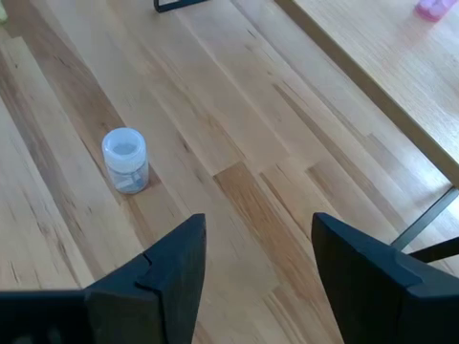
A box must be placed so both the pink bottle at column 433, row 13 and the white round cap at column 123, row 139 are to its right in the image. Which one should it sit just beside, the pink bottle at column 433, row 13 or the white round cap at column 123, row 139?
The white round cap.
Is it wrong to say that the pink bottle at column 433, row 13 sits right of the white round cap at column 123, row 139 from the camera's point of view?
No.
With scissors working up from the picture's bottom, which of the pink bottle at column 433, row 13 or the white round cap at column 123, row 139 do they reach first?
The white round cap.
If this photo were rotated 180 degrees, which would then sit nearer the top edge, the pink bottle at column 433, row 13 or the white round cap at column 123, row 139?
The white round cap.
